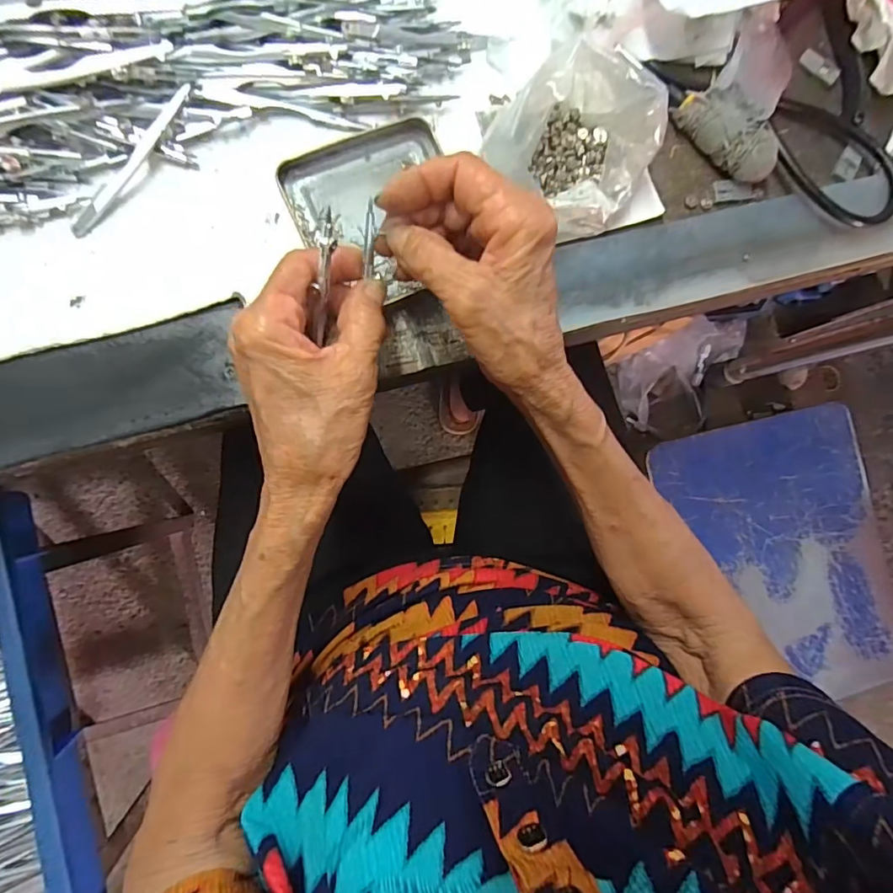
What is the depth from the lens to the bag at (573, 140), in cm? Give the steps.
Edges: (639, 63), (527, 188)
Real size across the line of sight ≈ 9.5 cm
Size in the image = √((639 - 527)² + (188 - 63)²) = 168 px
Focal length ≈ 530 px
Depth = focal length × real size / size in the image = 530 × 9.5 / 168 = 30.0 cm
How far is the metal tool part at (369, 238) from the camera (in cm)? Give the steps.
Edges: (372, 198), (367, 279)
Real size across the line of sight ≈ 3.8 cm
Size in the image = √((372 - 367)² + (279 - 198)²) = 81 px
Depth = focal length × real size / size in the image = 530 × 3.8 / 81 = 24.9 cm
